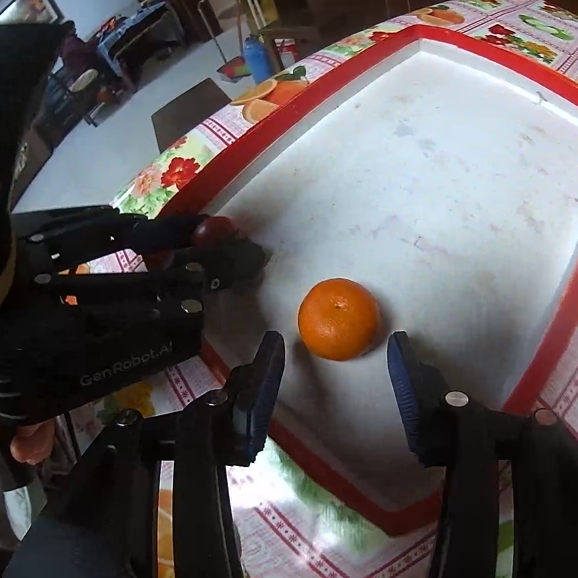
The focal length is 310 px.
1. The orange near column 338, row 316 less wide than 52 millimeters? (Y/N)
Y
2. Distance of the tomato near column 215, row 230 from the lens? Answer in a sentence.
The camera is 148 millimeters from the tomato near column 215, row 230.
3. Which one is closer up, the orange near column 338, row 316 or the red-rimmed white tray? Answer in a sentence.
The nearer one is the orange.
